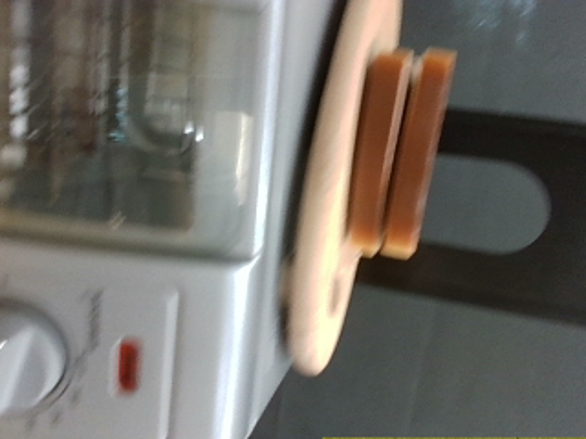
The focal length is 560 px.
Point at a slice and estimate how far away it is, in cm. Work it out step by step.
Pixel: (431, 92)
Edge pixels: (395, 256), (438, 50)
Apparent span = sqrt((438 - 395)^2 + (256 - 50)^2) = 210 px
Physical span: about 8.3 cm
Distance = focal length * physical span / apparent span = 560 * 8.3 / 210 = 22.1 cm
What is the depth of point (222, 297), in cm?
18.1
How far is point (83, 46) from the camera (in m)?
0.180
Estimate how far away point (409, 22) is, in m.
0.476
